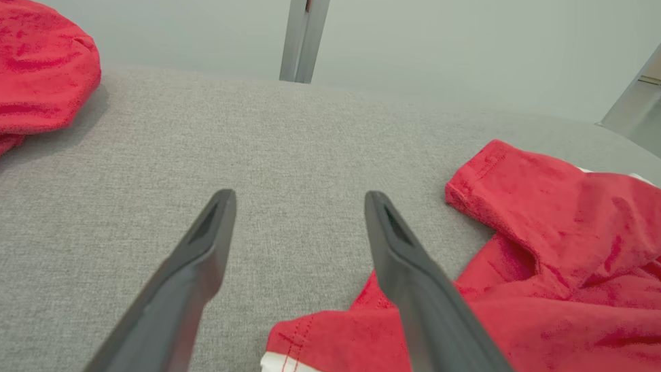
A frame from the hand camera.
Please tell me the depth of the point at [426, 47] as seen from the camera. Roughly is fine. Tell me briefly.
=> The depth at the point at [426, 47] is 31 inches.
Am I right that the point at [570, 319] is closer to the camera than the point at [311, 156], or not?
=> Yep.
What's the depth to the point at [123, 212]? Roughly is fine. Use a full sentence.
=> The range from the camera to the point at [123, 212] is 8 inches.
